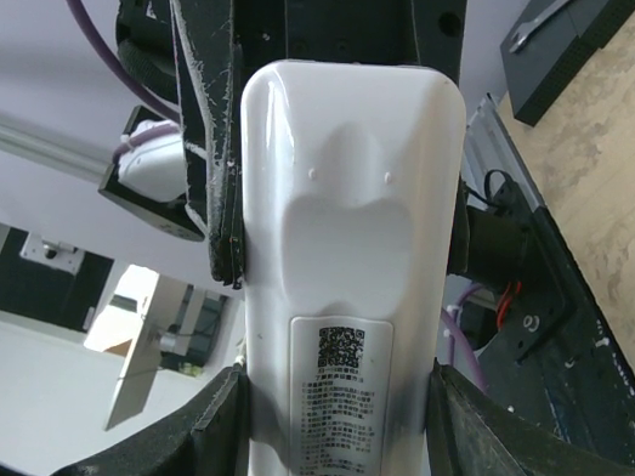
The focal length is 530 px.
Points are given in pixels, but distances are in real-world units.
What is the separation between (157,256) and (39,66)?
387mm

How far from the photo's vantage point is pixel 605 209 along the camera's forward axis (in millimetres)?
389

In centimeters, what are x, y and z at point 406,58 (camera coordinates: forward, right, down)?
(17.8, 3.0, -6.0)

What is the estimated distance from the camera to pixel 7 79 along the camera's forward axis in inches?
26.63

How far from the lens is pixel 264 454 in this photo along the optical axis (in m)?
0.134

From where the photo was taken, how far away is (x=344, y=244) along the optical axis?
115 millimetres

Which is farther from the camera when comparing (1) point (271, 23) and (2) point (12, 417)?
(2) point (12, 417)

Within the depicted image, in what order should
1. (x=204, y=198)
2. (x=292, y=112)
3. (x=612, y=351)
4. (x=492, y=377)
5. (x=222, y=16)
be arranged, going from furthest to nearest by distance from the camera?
(x=492, y=377) > (x=612, y=351) > (x=204, y=198) > (x=222, y=16) > (x=292, y=112)

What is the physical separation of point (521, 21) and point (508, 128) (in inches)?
4.93

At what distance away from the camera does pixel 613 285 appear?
1.155 ft

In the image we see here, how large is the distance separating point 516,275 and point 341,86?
1.273 feet

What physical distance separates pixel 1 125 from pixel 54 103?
9.0 centimetres

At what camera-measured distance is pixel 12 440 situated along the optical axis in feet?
9.447

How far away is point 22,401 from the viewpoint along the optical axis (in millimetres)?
2996

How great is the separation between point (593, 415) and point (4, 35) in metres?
0.718

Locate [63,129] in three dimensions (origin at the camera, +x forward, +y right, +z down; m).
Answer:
(0.713, -0.330, -0.141)

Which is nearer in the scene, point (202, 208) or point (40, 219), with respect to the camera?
point (202, 208)

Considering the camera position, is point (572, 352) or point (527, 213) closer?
point (572, 352)

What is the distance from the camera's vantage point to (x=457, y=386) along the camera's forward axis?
0.345 feet

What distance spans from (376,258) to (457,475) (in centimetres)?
4.7

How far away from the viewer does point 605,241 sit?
1.237 feet

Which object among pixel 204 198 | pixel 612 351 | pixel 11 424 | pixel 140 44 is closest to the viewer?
pixel 204 198

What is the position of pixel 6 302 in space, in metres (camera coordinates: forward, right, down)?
(1.370, -0.785, 0.166)
